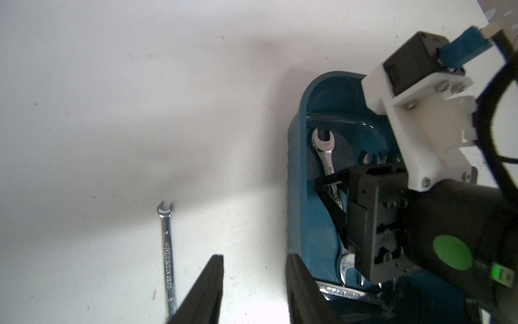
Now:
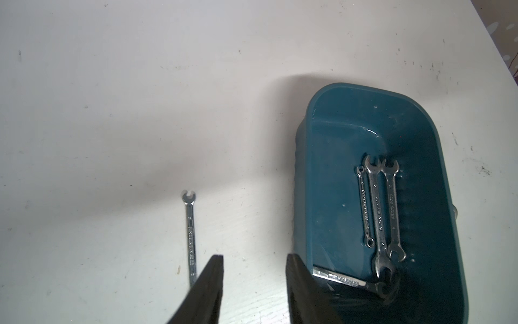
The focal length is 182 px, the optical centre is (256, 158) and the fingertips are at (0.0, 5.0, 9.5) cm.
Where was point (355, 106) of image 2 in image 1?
[353, 98]
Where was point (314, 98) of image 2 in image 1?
[309, 89]
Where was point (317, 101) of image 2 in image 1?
[312, 93]
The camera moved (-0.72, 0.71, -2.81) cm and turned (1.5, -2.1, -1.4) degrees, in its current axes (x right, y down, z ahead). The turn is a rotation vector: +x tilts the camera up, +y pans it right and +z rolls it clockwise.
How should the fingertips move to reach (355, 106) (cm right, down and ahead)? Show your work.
Match in image 1: (353, 98)
Lens distortion: small
Corrected for the turn = (353, 98) rotated by (-1.5, 2.1, 1.4) degrees = (362, 105)
Disparity in x = 362 - 355 = 7 px, too small to triangulate
Depth by eye ≈ 23.7 cm
Right of the camera ≈ 13.0 cm
Down from the camera ≈ -6.4 cm
From the fingertips = (right, down, depth) - fingertips = (13.0, -6.4, 23.7) - (0.0, 5.0, 9.5) = (13.0, -11.4, 14.2) cm
Would the fingertips close on that exact spot? no
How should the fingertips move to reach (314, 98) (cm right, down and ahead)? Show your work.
Match in image 1: (309, 89)
Lens distortion: small
Corrected for the turn = (309, 89) rotated by (-1.5, 2.1, 1.4) degrees = (317, 95)
Disparity in x = 317 - 314 = 3 px, too small to triangulate
Depth by eye ≈ 19.4 cm
Right of the camera ≈ 6.2 cm
Down from the camera ≈ -6.1 cm
From the fingertips = (right, down, depth) - fingertips = (6.2, -6.1, 19.4) - (0.0, 5.0, 9.5) = (6.2, -11.1, 9.9) cm
Would the fingertips close on that exact spot? no
